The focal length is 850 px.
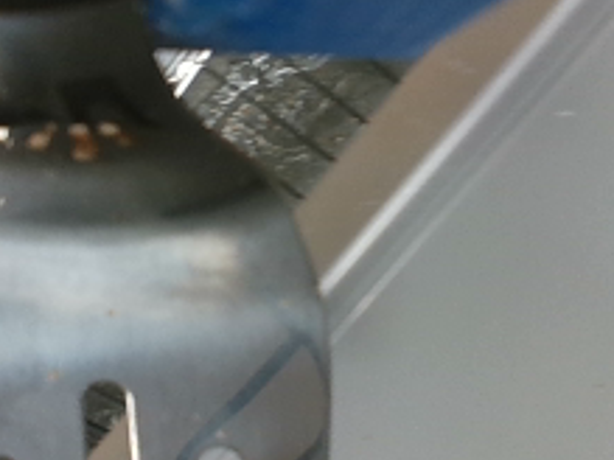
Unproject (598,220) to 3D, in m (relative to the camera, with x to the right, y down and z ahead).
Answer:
(0.066, -0.002, 0.196)

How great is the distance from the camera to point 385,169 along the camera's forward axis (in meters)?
0.189

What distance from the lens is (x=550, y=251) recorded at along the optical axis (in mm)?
198

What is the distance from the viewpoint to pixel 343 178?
7.64 inches

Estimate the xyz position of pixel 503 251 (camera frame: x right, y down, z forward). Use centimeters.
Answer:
(4.5, 0.5, 19.5)

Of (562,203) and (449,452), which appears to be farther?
(449,452)

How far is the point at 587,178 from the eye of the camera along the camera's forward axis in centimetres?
19.1

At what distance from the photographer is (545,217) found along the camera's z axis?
0.193 metres

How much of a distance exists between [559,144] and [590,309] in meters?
0.046

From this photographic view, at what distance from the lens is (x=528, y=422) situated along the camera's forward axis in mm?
220

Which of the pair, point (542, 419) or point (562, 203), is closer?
point (562, 203)

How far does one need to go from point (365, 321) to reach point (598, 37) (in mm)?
79

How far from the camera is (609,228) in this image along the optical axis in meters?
0.198

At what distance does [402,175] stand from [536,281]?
1.68 inches

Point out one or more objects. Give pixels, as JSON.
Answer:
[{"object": "slotted spatula blade", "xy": [93, 349]}]

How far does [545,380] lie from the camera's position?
21.5 cm

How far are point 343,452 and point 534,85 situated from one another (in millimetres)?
99
